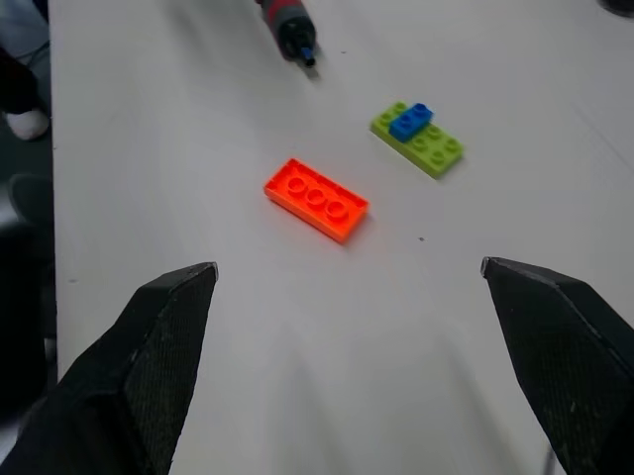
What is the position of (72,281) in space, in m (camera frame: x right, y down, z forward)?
(-0.145, 0.026, 0.233)

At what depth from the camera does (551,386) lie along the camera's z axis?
74mm

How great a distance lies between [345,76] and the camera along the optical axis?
31.7 cm

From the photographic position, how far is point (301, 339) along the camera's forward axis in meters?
0.215

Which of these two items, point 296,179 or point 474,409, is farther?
point 296,179

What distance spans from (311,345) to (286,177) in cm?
11.2

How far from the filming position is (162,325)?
0.227 ft

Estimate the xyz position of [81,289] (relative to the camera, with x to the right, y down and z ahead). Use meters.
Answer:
(-0.138, 0.031, 0.231)

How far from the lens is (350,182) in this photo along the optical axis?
0.874 ft

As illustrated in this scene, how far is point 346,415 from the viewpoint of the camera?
0.644 ft

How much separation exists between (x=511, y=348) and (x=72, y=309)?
0.757ft

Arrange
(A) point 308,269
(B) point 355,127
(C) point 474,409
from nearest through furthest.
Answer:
(C) point 474,409 → (A) point 308,269 → (B) point 355,127

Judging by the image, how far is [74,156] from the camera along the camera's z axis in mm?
278

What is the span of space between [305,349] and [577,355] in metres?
0.159

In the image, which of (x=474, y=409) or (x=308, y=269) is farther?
(x=308, y=269)

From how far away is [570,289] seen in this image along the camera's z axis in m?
0.074

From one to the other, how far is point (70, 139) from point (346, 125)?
20.5 centimetres

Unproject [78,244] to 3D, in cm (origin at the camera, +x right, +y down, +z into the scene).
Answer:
(-14.9, 0.4, 24.4)

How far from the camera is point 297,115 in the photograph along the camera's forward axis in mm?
296

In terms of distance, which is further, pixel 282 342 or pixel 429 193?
pixel 429 193

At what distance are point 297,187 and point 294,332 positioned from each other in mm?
94

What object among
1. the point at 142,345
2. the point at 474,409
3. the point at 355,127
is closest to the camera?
the point at 142,345
